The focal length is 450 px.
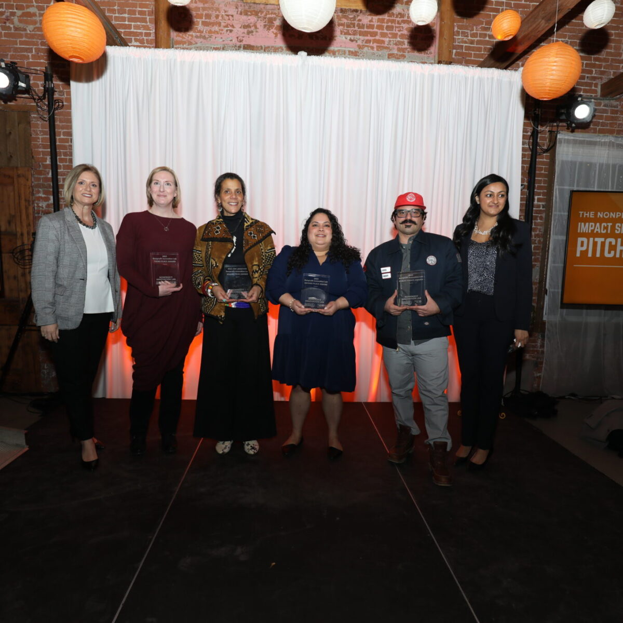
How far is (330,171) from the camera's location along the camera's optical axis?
153 inches

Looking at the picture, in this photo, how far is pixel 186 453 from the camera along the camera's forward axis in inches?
116

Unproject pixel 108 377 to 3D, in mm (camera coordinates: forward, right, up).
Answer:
(3965, -1767, -577)

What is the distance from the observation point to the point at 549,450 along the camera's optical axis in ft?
10.3

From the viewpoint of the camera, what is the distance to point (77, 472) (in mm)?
2682

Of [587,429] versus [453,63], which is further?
[453,63]

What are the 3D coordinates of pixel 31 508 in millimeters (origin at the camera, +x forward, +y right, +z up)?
(2291, -1408, -992)

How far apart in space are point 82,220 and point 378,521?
2.30 meters

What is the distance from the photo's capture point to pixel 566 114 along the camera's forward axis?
13.6ft

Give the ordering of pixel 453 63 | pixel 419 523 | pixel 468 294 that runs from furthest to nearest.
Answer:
pixel 453 63 → pixel 468 294 → pixel 419 523

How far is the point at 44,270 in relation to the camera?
2.47 metres

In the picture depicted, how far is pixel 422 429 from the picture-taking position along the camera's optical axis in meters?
3.50

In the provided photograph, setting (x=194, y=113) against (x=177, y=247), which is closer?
(x=177, y=247)

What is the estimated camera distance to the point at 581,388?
14.5 feet

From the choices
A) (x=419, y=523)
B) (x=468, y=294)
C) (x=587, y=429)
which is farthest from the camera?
(x=587, y=429)

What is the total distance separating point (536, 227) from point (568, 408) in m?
1.71

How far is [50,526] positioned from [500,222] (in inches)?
111

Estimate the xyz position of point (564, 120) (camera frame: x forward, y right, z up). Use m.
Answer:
(4.28, 2.38, 1.80)

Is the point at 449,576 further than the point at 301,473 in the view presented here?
No

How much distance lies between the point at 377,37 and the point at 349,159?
128 cm

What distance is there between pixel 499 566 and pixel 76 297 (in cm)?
248

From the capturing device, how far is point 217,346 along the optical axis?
2730mm

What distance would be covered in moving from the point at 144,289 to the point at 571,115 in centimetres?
400
